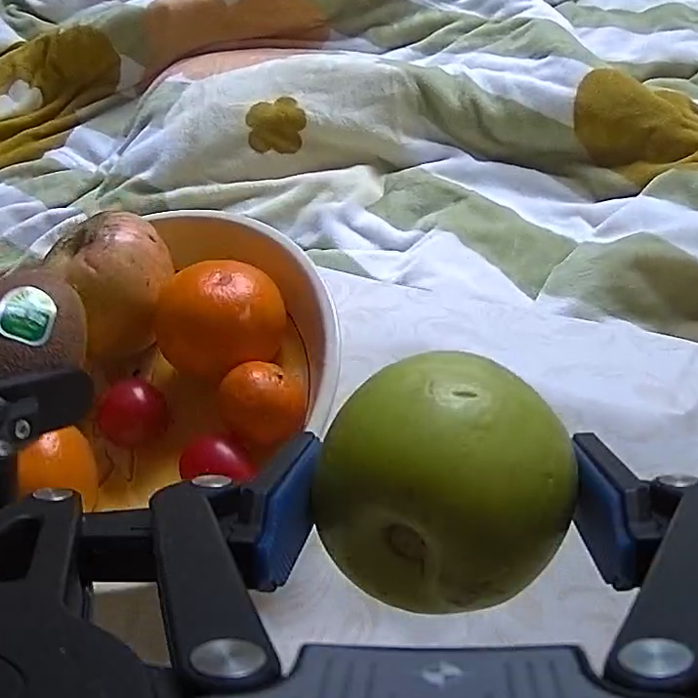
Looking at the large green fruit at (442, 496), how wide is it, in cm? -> Probably around 4.2 centimetres.
